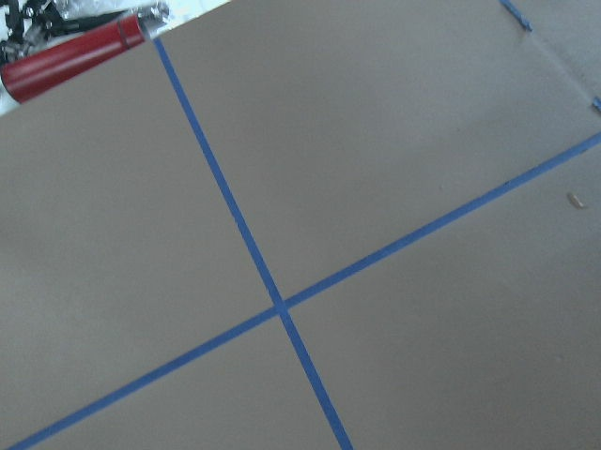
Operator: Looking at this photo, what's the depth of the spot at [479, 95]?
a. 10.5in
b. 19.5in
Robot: b
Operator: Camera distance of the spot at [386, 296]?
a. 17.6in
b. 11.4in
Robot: a
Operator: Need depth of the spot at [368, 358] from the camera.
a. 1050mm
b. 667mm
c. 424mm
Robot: c
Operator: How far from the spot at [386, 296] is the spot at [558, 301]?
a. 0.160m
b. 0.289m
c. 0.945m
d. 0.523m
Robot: a
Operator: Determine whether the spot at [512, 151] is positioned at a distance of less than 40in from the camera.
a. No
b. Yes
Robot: b
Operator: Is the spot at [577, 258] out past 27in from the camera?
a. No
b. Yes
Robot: a
